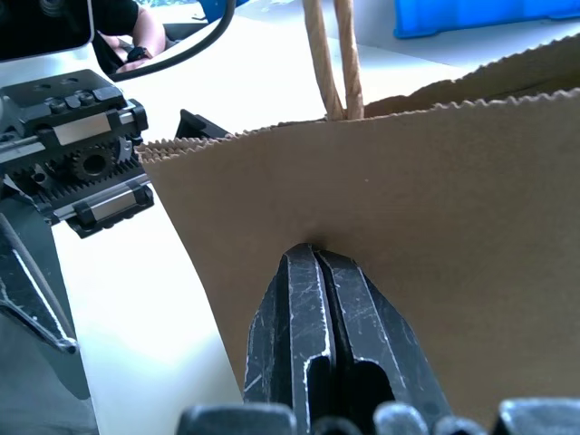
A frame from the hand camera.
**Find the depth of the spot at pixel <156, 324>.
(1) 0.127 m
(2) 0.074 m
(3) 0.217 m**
(3) 0.217 m

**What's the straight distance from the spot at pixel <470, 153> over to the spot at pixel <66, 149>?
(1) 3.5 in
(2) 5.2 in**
(2) 5.2 in

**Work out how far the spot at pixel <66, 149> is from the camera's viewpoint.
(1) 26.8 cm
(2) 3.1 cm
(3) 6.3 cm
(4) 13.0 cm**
(4) 13.0 cm

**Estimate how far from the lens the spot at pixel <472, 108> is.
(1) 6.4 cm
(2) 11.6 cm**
(1) 6.4 cm

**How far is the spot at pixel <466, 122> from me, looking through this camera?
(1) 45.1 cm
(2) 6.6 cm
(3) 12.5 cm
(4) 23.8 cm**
(2) 6.6 cm

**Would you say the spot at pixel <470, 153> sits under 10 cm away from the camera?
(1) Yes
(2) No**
(1) Yes

